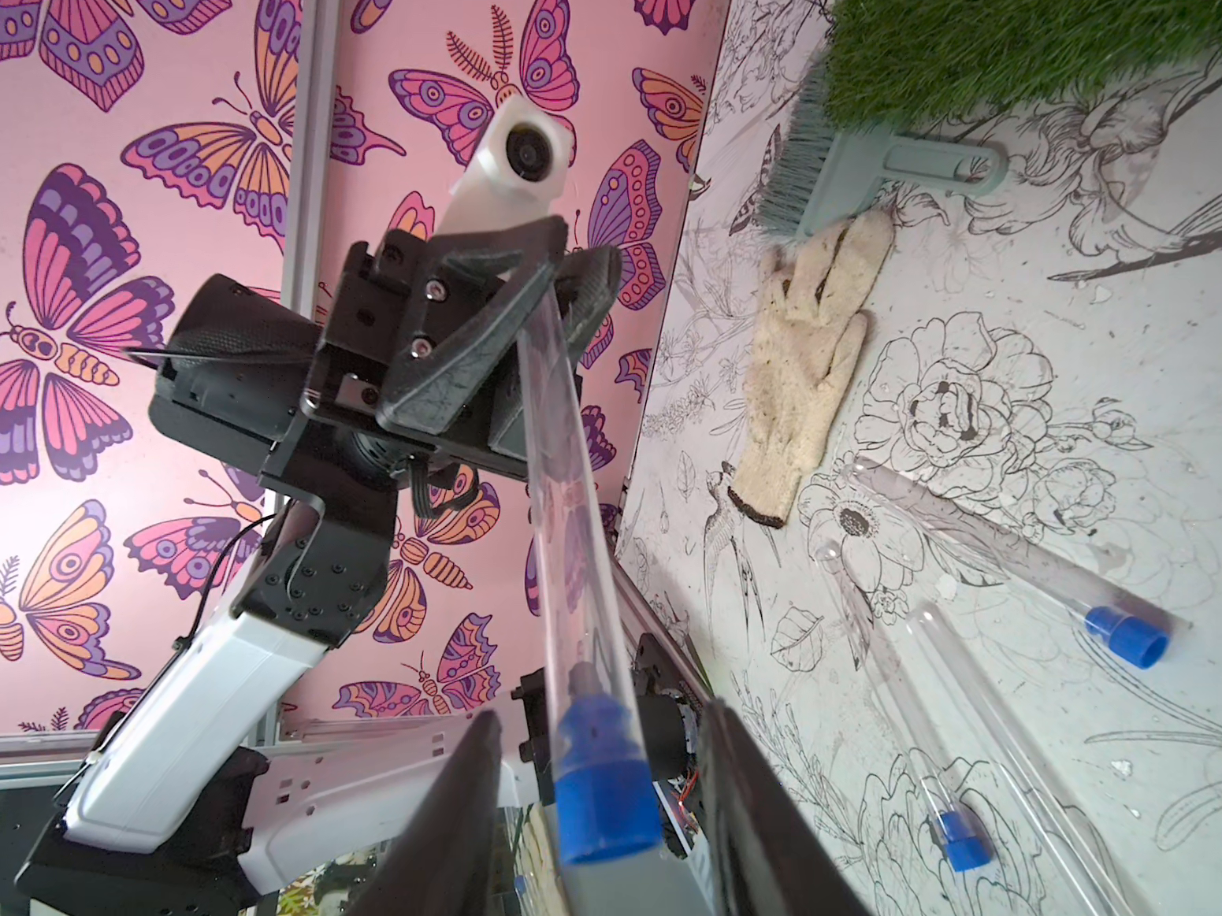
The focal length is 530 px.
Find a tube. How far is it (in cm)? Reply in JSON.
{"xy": [607, 800], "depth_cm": 7.7}
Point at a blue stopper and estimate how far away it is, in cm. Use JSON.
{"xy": [1127, 633], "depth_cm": 20.0}
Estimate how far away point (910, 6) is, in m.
0.291
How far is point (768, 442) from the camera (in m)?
0.410
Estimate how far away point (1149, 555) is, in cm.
20.6
